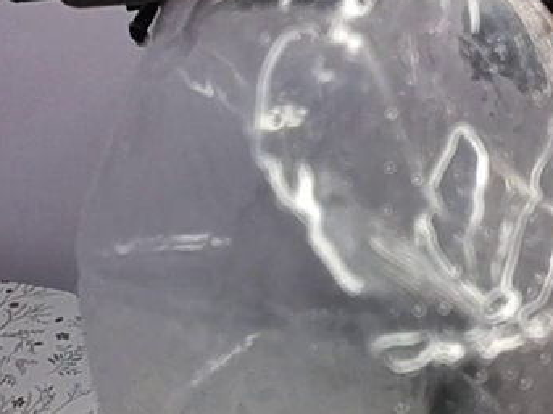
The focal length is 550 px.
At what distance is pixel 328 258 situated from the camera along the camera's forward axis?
0.176 ft

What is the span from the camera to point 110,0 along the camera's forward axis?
0.104 m

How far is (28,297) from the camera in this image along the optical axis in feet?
2.209

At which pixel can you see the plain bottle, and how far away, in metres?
[345, 279], 0.053 metres

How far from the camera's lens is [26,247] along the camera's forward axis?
2.499ft

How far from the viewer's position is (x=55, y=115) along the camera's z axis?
0.698 m

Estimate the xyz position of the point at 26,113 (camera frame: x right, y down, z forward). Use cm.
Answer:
(-34.7, -12.7, 70.3)

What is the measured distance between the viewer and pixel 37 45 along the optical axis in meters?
0.674

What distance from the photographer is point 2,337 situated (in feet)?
1.900

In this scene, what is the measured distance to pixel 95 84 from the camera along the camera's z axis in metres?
0.680

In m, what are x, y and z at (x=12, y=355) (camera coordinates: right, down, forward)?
(-0.295, 0.161, 0.549)
